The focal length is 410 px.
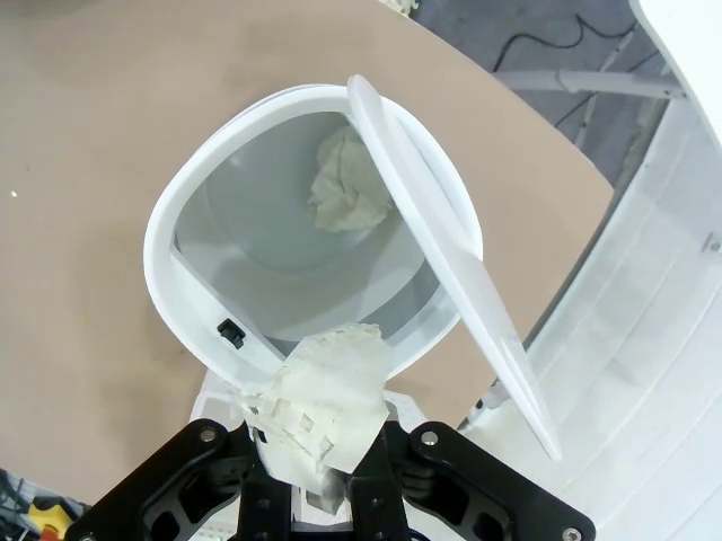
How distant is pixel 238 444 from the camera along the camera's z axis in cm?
9.9

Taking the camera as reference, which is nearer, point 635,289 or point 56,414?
point 56,414

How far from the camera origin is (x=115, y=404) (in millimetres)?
322

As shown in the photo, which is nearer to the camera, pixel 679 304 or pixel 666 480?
pixel 666 480

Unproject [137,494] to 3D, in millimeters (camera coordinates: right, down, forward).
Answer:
(-52, 49, 76)

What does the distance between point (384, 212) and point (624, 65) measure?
5.089ft

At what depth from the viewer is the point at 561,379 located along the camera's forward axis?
1370 millimetres

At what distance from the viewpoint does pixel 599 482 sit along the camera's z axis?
1073 millimetres

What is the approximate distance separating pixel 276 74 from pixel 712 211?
4.824 feet

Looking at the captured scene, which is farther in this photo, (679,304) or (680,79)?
(679,304)

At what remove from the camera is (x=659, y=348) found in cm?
106.6

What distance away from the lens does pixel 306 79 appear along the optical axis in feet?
0.813

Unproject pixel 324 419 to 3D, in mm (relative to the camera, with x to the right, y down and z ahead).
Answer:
(-9, 35, 100)

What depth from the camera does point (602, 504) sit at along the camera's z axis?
1029mm

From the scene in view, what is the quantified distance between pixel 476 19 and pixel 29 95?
47.20 inches

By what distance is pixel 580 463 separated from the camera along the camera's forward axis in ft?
3.826

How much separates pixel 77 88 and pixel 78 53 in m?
0.025
